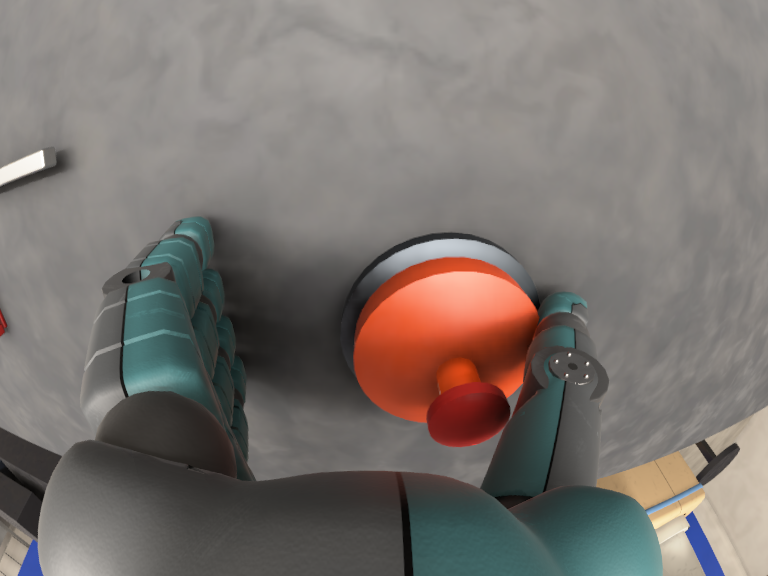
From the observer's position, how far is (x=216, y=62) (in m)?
0.12

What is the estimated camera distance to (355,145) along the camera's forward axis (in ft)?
0.49

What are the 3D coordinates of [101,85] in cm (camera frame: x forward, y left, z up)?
(12.0, 15.5, 11.1)

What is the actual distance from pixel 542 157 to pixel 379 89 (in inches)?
3.42

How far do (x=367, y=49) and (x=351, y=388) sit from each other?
19.5cm

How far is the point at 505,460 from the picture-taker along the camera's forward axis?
84mm

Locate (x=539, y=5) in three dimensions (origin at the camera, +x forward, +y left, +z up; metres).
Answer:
(0.115, -0.076, 0.137)

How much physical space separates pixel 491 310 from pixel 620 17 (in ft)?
0.59

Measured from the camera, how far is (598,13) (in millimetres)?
114

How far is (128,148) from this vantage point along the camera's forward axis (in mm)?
139

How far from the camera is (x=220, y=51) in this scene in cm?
12.3

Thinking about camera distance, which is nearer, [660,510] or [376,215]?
[376,215]

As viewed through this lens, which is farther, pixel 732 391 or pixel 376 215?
pixel 732 391

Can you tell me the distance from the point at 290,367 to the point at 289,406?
0.123 feet

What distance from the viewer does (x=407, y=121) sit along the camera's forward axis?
0.475ft

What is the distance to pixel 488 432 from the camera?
0.13 metres

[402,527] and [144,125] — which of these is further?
[144,125]

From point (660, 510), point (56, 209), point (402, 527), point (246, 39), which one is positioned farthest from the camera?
point (660, 510)

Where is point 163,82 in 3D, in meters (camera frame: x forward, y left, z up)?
(0.126, 0.110, 0.103)

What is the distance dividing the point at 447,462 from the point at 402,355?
16.4 cm

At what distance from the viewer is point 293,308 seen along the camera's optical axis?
18.8cm

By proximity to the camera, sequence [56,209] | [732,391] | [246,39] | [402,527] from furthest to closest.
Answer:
[732,391] > [56,209] > [246,39] > [402,527]

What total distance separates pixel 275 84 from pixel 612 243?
204 millimetres
